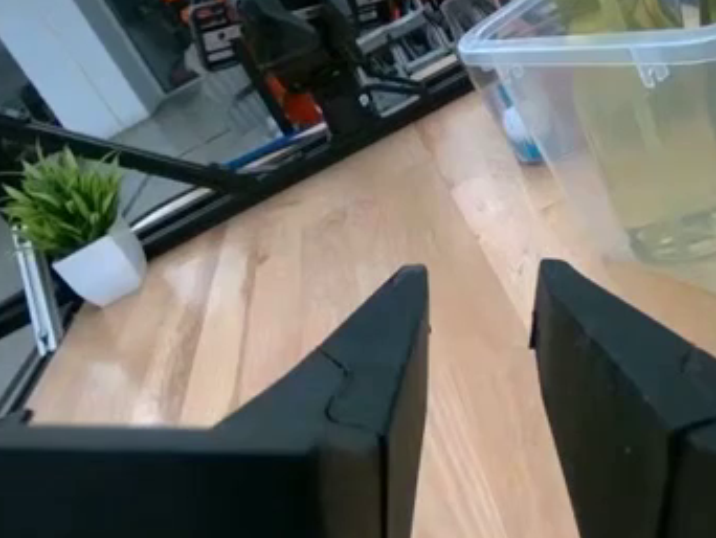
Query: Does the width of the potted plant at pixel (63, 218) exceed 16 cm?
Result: No.
